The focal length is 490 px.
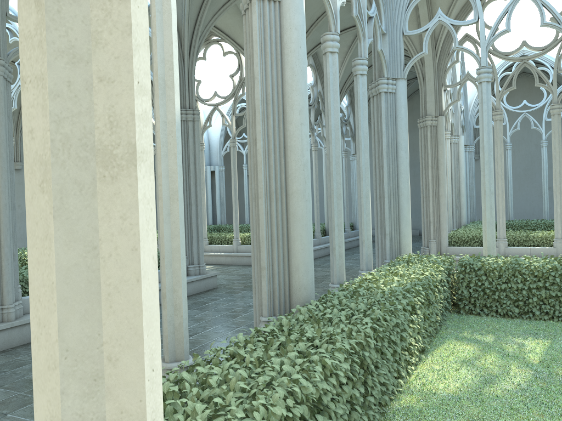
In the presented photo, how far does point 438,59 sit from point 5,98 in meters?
10.3

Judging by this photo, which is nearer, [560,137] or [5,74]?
[5,74]

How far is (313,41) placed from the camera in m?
15.2

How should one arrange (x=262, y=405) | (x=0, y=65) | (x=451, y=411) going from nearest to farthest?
(x=262, y=405)
(x=451, y=411)
(x=0, y=65)

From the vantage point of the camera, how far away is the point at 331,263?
6.40 metres

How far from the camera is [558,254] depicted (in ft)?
38.6

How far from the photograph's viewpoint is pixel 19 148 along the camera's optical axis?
20.8 meters

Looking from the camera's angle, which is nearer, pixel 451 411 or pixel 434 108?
pixel 451 411

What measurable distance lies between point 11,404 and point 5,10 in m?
5.68

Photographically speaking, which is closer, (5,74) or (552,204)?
(5,74)

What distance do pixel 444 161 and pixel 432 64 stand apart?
2.54 meters

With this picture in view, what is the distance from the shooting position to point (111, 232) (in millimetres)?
660

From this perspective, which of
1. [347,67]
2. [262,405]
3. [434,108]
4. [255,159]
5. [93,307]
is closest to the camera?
[93,307]

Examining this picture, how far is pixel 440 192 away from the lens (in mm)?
12925

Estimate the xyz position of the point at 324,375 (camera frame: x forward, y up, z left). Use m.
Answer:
(3.05, -1.03, -0.27)

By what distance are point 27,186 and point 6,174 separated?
7173 mm

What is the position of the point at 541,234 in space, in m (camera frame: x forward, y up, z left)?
(12.31, -0.60, -6.60)

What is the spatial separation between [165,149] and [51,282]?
2804 mm

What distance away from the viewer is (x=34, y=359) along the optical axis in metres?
0.65

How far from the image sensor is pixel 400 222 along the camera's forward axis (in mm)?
8822

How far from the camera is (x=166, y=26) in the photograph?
335cm

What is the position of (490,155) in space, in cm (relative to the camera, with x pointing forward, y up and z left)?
(822, 92, -355)

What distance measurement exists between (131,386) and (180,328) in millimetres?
2811
